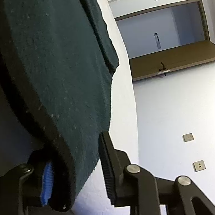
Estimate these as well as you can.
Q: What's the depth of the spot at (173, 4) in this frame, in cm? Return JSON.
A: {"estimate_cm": 281.4}
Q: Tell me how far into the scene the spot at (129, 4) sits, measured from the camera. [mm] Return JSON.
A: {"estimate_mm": 2727}
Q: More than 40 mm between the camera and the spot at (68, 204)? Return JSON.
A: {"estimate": true}
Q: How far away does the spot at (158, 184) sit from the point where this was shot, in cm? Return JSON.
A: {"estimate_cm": 7.9}
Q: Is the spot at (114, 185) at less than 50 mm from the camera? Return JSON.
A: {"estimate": false}
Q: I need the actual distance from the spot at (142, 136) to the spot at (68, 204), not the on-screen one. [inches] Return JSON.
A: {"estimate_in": 74.0}
